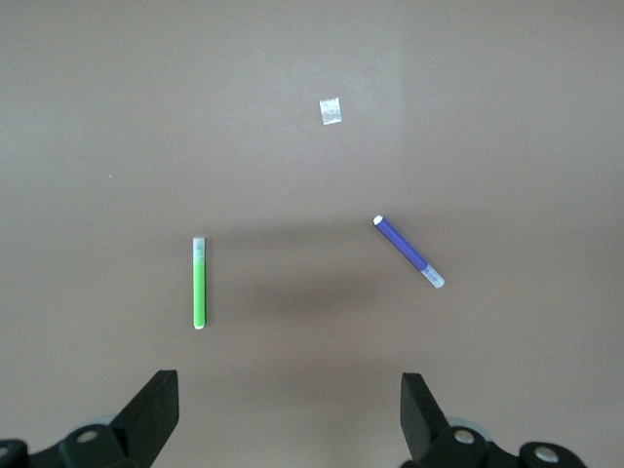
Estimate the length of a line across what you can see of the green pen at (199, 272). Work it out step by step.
True span ≈ 13.3 cm
Edge pixels: (199, 237), (199, 329)
Apparent span = 329 - 237 = 92 px
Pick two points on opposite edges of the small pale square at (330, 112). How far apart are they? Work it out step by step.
True span ≈ 2.9 cm
Edge pixels: (328, 99), (332, 123)
Apparent span = √((332 - 328)² + (123 - 99)²) = 24 px
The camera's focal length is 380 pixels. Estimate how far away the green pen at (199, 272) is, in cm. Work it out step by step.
Depth = focal length × true span / apparent span = 380 × 13.3 / 92 = 54.9 cm
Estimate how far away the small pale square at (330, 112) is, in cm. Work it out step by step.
Depth = focal length × true span / apparent span = 380 × 2.9 / 24 = 45.9 cm
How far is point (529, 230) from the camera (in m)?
0.51
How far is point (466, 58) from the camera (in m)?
0.46
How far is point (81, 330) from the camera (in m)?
0.55
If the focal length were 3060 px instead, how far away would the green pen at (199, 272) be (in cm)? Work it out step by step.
Depth = focal length × true span / apparent span = 3060 × 13.3 / 92 = 442.4 cm
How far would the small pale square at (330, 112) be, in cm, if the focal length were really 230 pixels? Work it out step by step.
Depth = focal length × true span / apparent span = 230 × 2.9 / 24 = 27.8 cm
